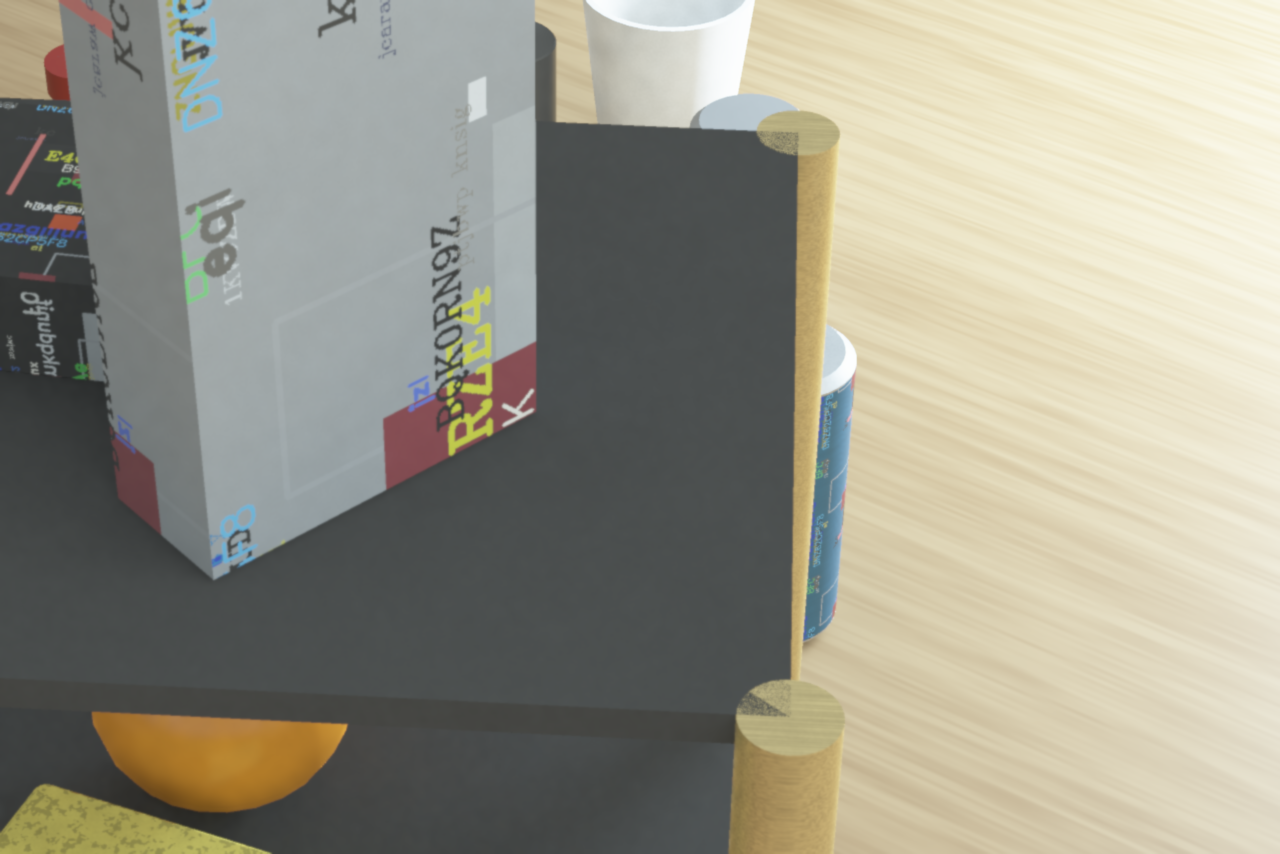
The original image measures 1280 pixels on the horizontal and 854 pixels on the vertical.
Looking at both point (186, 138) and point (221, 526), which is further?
point (221, 526)

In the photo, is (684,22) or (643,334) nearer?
(643,334)

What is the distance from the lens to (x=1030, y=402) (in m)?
1.286

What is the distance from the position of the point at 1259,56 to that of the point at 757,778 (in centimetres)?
104.0

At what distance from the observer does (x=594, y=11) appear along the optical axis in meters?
1.339

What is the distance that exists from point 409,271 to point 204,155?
0.068m

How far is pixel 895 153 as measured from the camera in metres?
1.446

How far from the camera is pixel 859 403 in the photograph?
4.210ft

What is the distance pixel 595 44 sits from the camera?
4.443ft

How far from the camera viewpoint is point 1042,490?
1237mm

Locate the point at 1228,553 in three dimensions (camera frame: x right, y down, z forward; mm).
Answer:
(248, 53, 1207)

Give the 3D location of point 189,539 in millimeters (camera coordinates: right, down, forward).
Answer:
(-95, 24, 602)

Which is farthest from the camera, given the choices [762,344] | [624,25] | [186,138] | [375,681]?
[624,25]

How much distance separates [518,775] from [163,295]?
29.3cm

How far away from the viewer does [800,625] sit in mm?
845

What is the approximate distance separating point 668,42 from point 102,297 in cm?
76.8

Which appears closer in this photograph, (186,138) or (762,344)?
(186,138)

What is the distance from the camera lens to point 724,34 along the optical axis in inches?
52.63

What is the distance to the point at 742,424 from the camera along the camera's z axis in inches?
25.51

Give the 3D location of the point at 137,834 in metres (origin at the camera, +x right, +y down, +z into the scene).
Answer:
(-0.133, 0.108, 0.755)

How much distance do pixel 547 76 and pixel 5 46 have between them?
0.319 meters

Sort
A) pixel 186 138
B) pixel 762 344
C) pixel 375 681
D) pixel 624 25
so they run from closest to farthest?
pixel 186 138
pixel 375 681
pixel 762 344
pixel 624 25

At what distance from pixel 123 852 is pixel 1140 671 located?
522 millimetres
